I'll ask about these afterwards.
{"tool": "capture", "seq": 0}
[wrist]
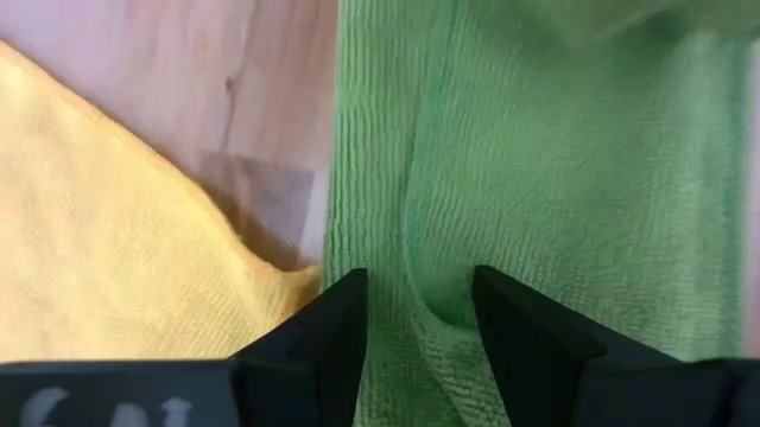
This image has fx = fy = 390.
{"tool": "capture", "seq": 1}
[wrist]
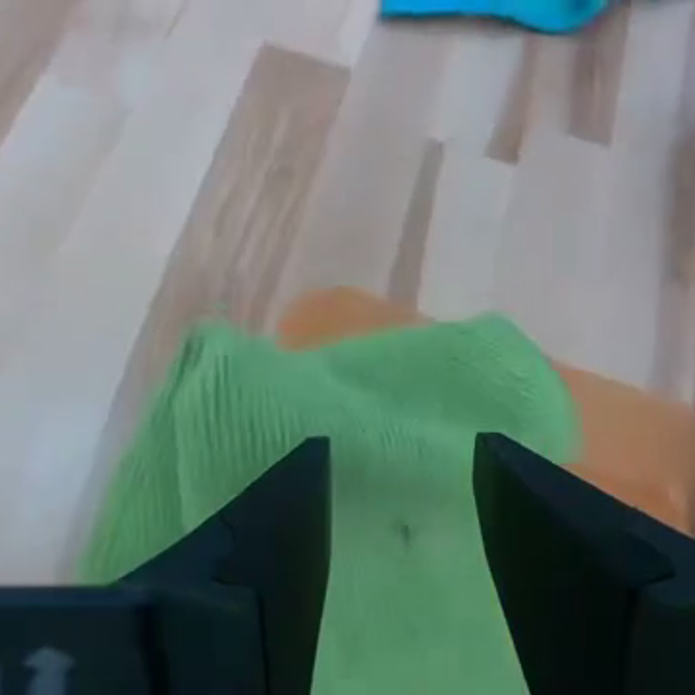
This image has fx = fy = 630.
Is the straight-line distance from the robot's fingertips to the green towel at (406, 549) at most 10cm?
Yep
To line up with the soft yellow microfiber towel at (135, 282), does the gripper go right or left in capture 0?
Left
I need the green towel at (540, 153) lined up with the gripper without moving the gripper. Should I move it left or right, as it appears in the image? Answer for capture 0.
Left
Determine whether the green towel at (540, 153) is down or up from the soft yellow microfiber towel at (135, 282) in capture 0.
Up
